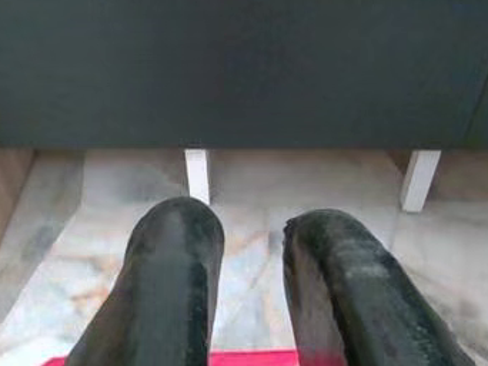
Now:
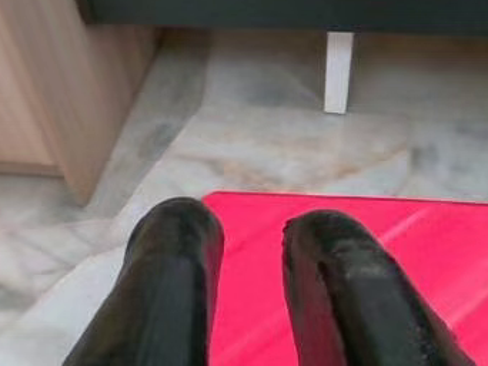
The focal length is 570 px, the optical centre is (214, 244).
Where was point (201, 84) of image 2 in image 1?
[79, 184]
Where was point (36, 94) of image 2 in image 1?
out of view
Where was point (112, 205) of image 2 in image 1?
out of view
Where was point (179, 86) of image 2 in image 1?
[57, 187]
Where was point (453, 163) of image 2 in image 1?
hidden
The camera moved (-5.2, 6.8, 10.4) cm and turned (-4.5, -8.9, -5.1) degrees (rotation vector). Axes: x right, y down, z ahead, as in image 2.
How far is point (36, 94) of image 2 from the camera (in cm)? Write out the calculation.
Match in image 1: out of view, so can't triangulate
Depth: about 71.1 cm
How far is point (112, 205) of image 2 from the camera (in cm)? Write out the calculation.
Match in image 1: out of view, so can't triangulate
Depth: about 87.3 cm
